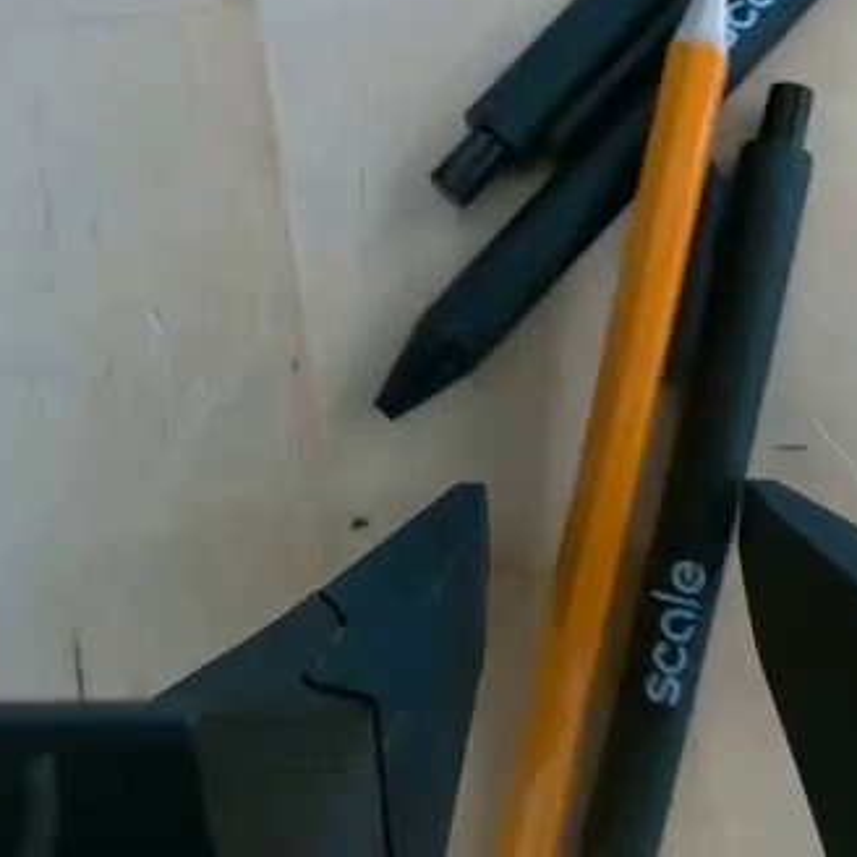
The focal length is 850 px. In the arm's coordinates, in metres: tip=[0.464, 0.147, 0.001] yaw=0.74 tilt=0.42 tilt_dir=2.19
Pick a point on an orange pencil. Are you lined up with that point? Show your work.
Orange pencil: pixel (630, 388)
Going straight down, the gripper lands at: (632, 531)
Offset right in the picture ≈ -0.002 m
Offset up in the picture ≈ 0.018 m
Picture right, in the arm's axes = (cos(yaw), sin(yaw)) = (cos(0.74), sin(0.74)) = (0.738, 0.674)
Picture up, in the arm's axes = (-sin(yaw), cos(yaw)) = (-0.674, 0.738)
Move = offset right · picture right + offset up · picture up = -0.002 · (0.738, 0.674) + 0.018 · (-0.674, 0.738) = (-0.014, 0.012) m
Goal = tip + move = (0.464, 0.147) + (-0.014, 0.012) = (0.450, 0.159) m
Distance to move = √((-0.014)² + 0.012²) = 0.018 m
Lined up (within 0.02 m)? 0.018 < 0.02, so yes
